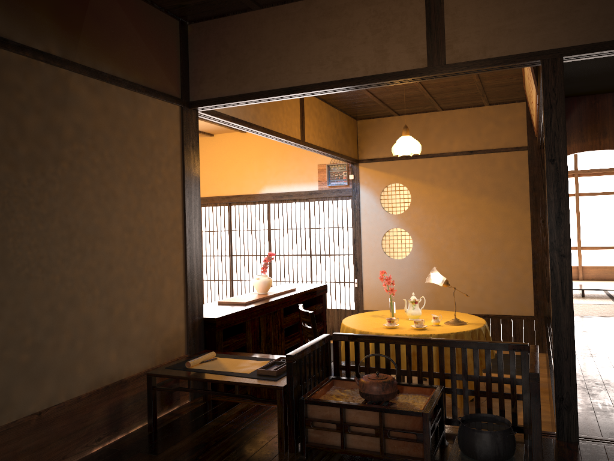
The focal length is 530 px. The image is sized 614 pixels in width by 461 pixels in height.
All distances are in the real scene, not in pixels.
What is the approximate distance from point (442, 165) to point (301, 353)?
4610 millimetres

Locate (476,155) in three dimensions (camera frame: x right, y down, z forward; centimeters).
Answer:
(213, -75, 668)

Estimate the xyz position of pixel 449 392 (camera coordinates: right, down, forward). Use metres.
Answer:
(0.80, 0.99, 2.97)

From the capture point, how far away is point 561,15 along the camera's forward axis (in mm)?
2797

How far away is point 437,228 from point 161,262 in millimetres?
4346

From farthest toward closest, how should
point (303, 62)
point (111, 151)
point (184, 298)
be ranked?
point (184, 298), point (303, 62), point (111, 151)

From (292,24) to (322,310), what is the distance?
3173 mm

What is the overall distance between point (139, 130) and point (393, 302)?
2.94m

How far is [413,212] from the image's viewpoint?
6.99 metres

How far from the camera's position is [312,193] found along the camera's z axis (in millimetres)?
7548

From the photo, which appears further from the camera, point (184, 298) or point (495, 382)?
point (184, 298)

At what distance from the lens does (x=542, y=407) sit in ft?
14.8

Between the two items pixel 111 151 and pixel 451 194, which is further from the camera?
pixel 451 194

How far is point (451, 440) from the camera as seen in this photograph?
2.81 metres

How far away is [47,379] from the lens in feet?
8.46

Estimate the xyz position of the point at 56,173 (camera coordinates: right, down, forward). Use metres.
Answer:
(-1.26, -0.21, 2.67)

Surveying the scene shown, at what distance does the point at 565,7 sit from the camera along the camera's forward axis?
110 inches

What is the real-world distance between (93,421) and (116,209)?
1.15 meters

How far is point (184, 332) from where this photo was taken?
359cm

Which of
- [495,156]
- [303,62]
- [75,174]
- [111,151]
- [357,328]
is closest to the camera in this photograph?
[75,174]

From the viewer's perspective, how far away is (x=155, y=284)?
3332mm

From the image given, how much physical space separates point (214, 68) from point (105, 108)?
0.91 m

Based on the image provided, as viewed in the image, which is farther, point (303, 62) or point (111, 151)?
point (303, 62)
